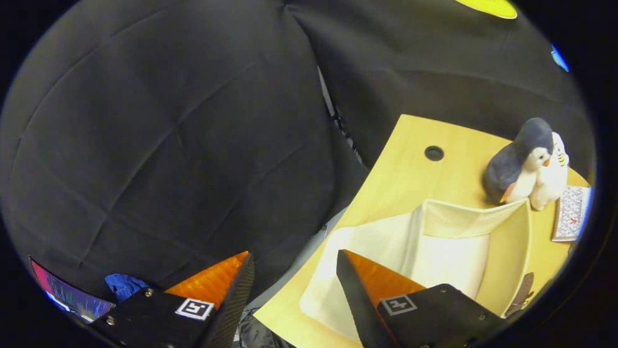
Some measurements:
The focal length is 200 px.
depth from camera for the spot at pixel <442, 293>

around 6.4 centimeters

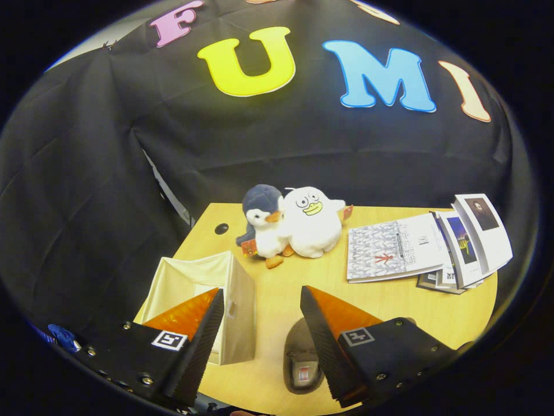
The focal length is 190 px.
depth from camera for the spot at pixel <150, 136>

around 67.6 centimeters

